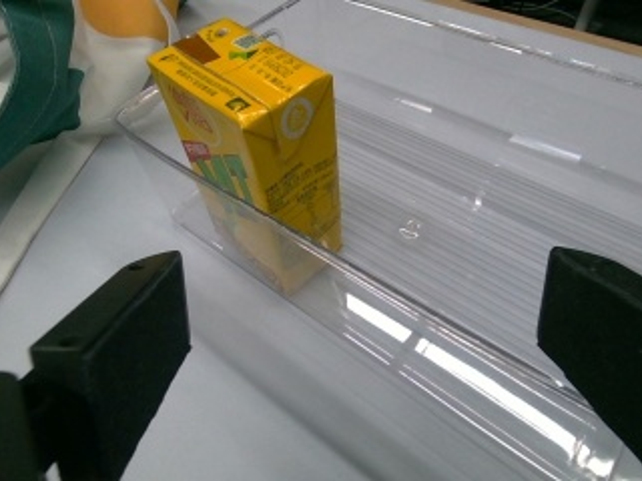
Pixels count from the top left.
Q1. Compared with point (640,61), is point (61,59) closer to the camera?
A1. Yes.

Q2. Point (73,337) — depth? I need it in centimeters. A rough figure will do.
A2. ~6 centimetres.

Q3. Distance from point (61,59) to point (73,337)? I need it in centimeters. A rough figure will do.
A3. ~28 centimetres.

Q4. Say the depth of point (510,249). I need it in centimeters. A rough figure will do.
A4. ~25 centimetres.

Q5. Taking depth into account, what's the distance between point (275,341) and point (251,151)? I need it in centimeters. A rough figure will do.
A5. ~11 centimetres.

Q6. Find out if point (77,103) is farther than 40 centimetres from the camera
A6. No.

Q7. From where this photo was taken, how far away is point (275,341)? I need it in centimeters. A rough figure will do.
A7. ~22 centimetres.

Q8. Would point (251,151) be more than 11 centimetres from the camera in this shot?
A8. Yes.

